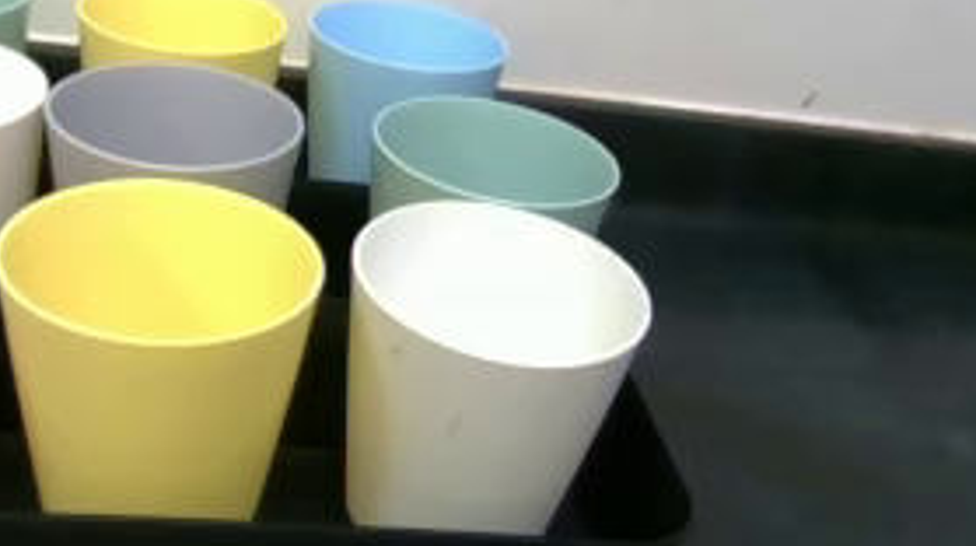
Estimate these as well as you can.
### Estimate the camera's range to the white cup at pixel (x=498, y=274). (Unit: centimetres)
Around 32.5 centimetres.

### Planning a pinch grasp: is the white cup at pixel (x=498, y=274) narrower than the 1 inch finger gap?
Nope

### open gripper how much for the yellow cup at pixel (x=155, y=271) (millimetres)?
The yellow cup at pixel (x=155, y=271): about 67 millimetres.

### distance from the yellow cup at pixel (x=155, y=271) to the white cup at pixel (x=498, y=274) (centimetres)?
~9.6 centimetres

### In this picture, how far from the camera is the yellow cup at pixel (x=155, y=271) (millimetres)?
307 millimetres.

